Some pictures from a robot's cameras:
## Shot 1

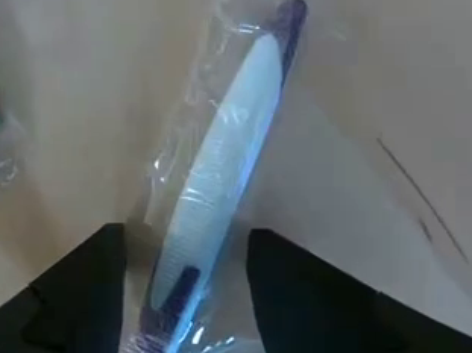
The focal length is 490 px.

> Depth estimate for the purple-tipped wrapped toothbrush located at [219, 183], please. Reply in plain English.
Close to 10.1 cm.
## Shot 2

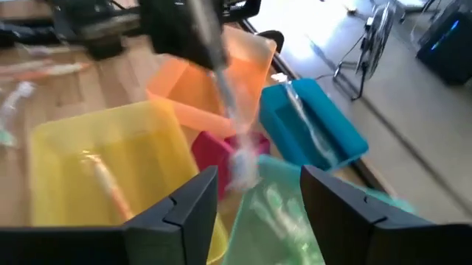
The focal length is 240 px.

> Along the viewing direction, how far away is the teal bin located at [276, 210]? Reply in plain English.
36.5 cm from the camera.
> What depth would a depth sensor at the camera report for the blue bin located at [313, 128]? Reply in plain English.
The depth is 46.5 cm.
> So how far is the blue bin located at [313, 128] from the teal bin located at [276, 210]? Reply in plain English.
18.3 cm
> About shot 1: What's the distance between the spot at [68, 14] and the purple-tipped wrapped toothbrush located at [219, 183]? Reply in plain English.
Around 4.7 cm.
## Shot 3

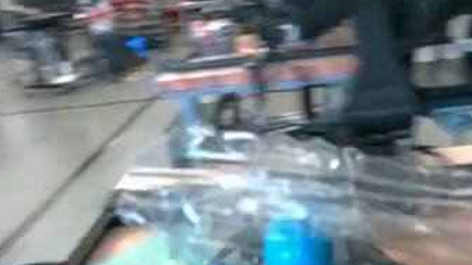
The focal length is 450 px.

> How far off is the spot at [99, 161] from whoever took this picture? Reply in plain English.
Depth: 350.3 cm.
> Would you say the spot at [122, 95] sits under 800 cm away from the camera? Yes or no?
yes
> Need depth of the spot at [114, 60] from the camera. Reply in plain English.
It's about 559.0 cm away.
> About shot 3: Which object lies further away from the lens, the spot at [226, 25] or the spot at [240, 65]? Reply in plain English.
The spot at [226, 25] is farther.
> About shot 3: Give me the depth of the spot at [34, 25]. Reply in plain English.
Around 542.3 cm.
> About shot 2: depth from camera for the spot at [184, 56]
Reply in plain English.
22.4 cm.
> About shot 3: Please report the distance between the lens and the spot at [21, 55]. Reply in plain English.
I'd say 558.8 cm.
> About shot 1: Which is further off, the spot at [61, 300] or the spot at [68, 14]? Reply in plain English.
It's the spot at [68, 14].
